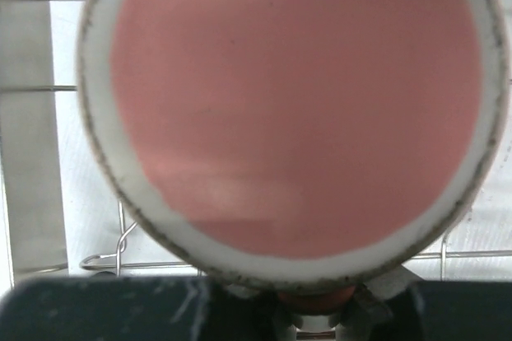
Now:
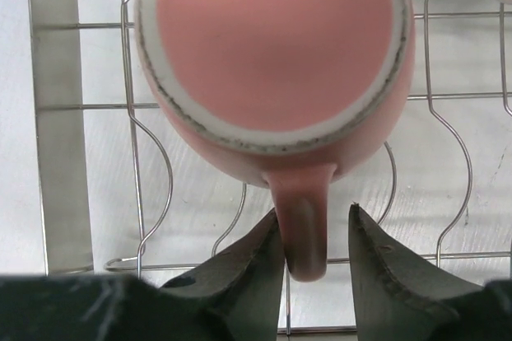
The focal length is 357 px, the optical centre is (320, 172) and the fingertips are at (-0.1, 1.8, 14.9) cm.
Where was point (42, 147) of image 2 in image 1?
[4, 131]
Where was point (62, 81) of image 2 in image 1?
[29, 59]
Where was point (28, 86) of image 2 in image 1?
out of view
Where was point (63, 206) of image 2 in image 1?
[31, 197]
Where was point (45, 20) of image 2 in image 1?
out of view
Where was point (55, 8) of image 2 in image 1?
out of view
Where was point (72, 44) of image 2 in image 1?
[40, 16]
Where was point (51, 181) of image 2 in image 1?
[15, 170]
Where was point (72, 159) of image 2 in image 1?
[40, 145]
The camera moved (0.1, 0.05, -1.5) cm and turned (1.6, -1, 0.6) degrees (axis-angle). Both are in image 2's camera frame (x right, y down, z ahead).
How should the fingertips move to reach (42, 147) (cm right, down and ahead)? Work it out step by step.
In image 1: (4, 131)
Lens distortion: small
Corrected for the turn = (4, 131) rotated by (-1.6, 1, -0.6) degrees = (15, 145)
Disparity in x = 15 - 42 = -27 px
Pixels from centre = 15 - 320 = -305 px
Depth = (focal length * move right - pixels from centre * move ahead) / disparity = (357 * 0.1 - (-305) * (-1.5)) / (-27) = (35.7 - 457.5) / (-27) = -421.8 / (-27) = 15.6 cm
Right of the camera: about -12.3 cm
Down from the camera: about -1.1 cm
Offset = (right, down, depth) - fingertips = (-12.3, -1.1, 15.6) - (-0.1, 1.8, 14.9) = (-12.2, -2.9, 0.7) cm
Would the fingertips close on that exact spot? no
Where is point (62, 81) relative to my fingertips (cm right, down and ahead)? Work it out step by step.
In image 1: (29, 59)
Lens distortion: small
Corrected for the turn = (29, 59) rotated by (-1.6, 1, -0.6) degrees = (40, 74)
Disparity in x = 40 - 62 = -22 px
Pixels from centre = 40 - 320 = -280 px
Depth = (focal length * move right - pixels from centre * move ahead) / disparity = (357 * 0.1 - (-280) * (-1.5)) / (-22) = (35.7 - 420) / (-22) = -384.3 / (-22) = 17.5 cm
Right of the camera: about -12.8 cm
Down from the camera: about -4.5 cm
Offset = (right, down, depth) - fingertips = (-12.8, -4.5, 17.5) - (-0.1, 1.8, 14.9) = (-12.7, -6.3, 2.6) cm
Would the fingertips close on that exact spot? no
